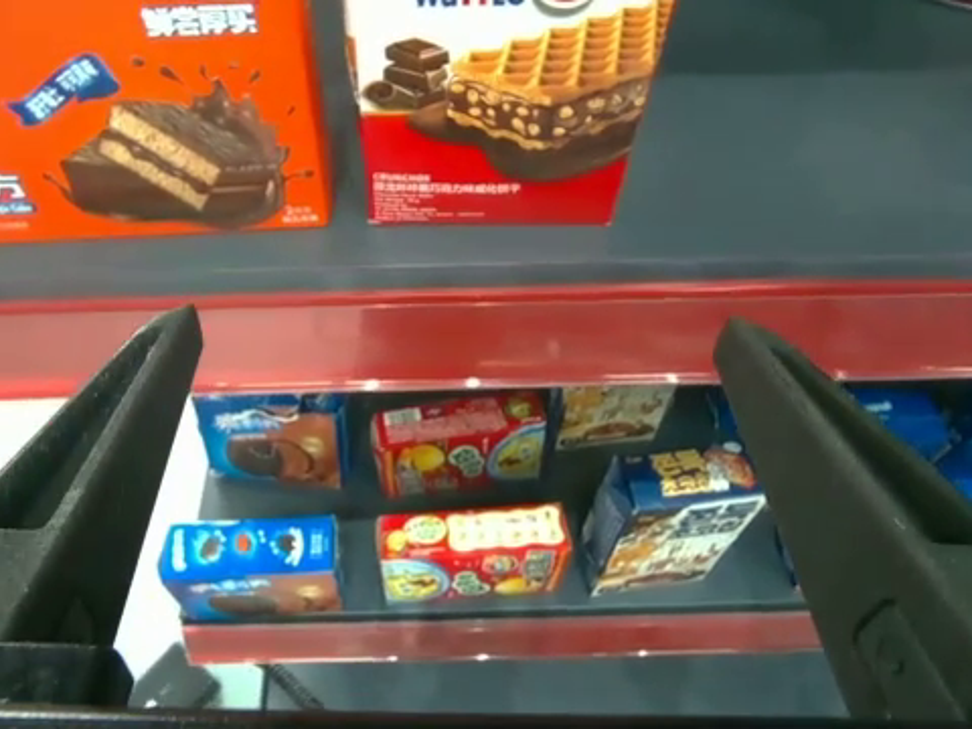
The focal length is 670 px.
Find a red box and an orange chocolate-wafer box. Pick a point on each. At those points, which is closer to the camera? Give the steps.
Red box: at (493, 549), depth ≈ 49.2 cm
Orange chocolate-wafer box: at (47, 120), depth ≈ 21.7 cm
Depths: 21.7 < 49.2
Answer: orange chocolate-wafer box
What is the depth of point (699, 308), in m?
0.243
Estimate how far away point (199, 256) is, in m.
0.249
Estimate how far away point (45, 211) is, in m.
0.246
